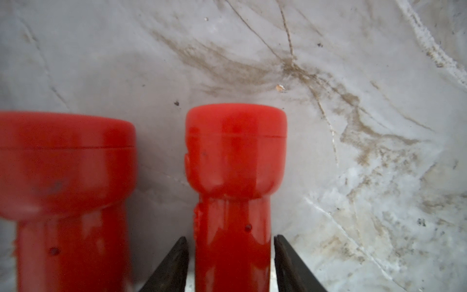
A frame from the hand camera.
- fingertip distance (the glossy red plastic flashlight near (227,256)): 3.3 centimeters
